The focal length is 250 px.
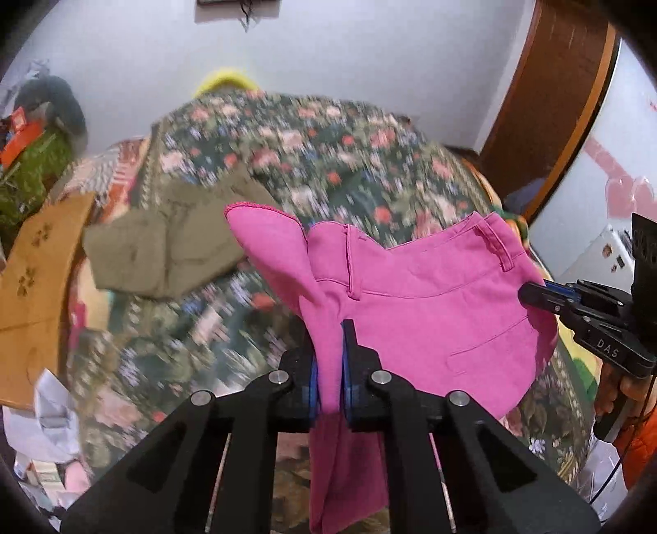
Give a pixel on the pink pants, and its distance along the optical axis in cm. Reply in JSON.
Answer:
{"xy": [415, 296], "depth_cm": 15.7}

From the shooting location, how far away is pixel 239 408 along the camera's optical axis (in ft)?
0.201

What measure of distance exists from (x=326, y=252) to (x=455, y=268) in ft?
0.357

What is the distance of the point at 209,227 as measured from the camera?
0.345 meters

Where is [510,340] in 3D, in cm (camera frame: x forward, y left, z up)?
(14.9, -13.7, -5.8)

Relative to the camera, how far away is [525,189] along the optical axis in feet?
4.371

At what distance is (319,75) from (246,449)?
1.547 m

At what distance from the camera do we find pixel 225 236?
0.332 m

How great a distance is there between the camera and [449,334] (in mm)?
147

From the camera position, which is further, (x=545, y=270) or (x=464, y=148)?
(x=464, y=148)

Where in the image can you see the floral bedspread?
(329,164)

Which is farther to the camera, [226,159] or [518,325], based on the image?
[226,159]

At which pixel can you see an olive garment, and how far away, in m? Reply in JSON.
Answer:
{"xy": [164, 251], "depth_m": 0.316}

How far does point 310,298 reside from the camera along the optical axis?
105 millimetres

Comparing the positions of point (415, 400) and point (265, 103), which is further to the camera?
point (265, 103)

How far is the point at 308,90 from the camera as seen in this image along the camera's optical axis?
3.923 ft

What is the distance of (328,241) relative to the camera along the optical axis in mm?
144

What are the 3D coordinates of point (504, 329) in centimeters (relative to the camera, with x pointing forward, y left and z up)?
(15.5, -13.3, -5.0)

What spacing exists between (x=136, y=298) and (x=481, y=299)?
15.39 inches

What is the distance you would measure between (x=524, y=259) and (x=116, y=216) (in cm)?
59.9
